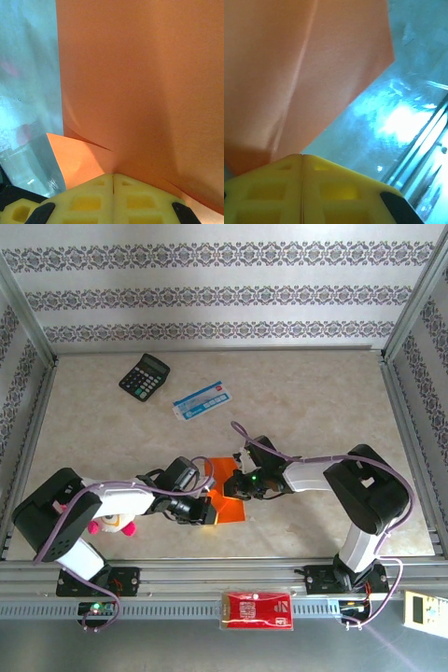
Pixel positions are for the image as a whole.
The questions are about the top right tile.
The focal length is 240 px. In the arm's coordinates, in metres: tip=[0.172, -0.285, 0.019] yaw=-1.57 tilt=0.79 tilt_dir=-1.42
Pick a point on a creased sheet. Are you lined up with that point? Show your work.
Creased sheet: pixel (261, 51)
Spot straight below the gripper: (290, 158)
Gap right in the picture ≈ -0.012 m
Gap up in the picture ≈ 0.046 m
Picture right, in the arm's axes = (cos(yaw), sin(yaw)) = (cos(-1.57), sin(-1.57)) = (0.001, -1.000)
Picture up, in the arm's axes = (-sin(yaw), cos(yaw)) = (1.000, 0.001)
Move = gap right · picture right + gap up · picture up = -0.012 · (0.001, -1.000) + 0.046 · (1.000, 0.001) = (0.046, 0.012) m
Goal = tip + move = (0.172, -0.285) + (0.046, 0.012) = (0.218, -0.273) m
Length of the move = √(0.046² + 0.012²) = 0.048 m
Lined up (within 0.02 m)? 0.048 ≥ 0.02, so no
